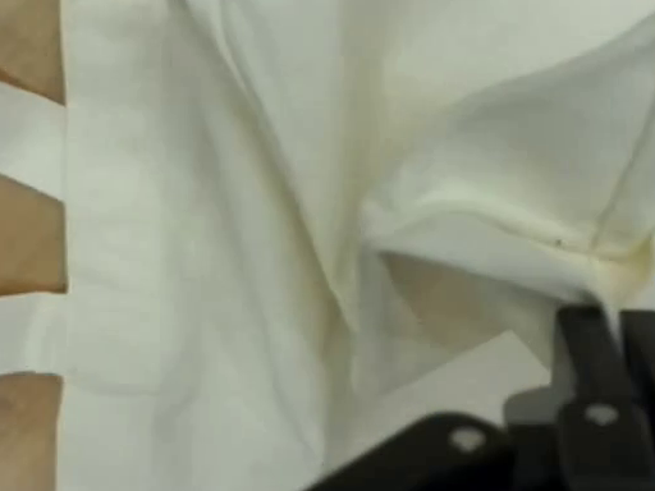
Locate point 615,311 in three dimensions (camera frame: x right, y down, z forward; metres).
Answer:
(0.053, 0.012, 0.167)

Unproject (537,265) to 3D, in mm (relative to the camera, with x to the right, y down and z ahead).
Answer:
(40, 4, 173)

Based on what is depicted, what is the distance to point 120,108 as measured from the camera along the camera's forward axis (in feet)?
0.87

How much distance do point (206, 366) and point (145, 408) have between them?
0.075ft

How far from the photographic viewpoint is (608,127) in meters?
0.18

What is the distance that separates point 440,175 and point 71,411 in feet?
0.50

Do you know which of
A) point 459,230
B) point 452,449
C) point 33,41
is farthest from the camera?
point 33,41

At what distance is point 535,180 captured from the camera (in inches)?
7.33

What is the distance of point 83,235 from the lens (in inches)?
10.74

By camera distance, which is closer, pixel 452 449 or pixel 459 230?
pixel 452 449

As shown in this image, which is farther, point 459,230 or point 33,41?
point 33,41

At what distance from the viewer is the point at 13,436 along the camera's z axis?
29.0 cm

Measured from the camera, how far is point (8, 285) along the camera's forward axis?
0.28 meters

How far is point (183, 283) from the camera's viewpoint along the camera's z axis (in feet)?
0.90

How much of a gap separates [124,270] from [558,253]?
0.463ft

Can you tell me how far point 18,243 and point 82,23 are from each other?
63 millimetres

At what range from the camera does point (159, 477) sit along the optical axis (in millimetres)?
291

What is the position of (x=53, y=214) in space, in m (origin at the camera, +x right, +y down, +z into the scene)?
(-0.075, -0.009, 0.273)

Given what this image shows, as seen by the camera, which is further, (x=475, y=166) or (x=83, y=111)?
(x=83, y=111)

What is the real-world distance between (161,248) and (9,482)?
0.09 m

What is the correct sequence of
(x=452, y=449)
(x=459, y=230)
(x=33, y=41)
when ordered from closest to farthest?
(x=452, y=449) → (x=459, y=230) → (x=33, y=41)

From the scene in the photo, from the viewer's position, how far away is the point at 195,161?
26.6 cm

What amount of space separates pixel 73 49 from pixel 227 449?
0.12m
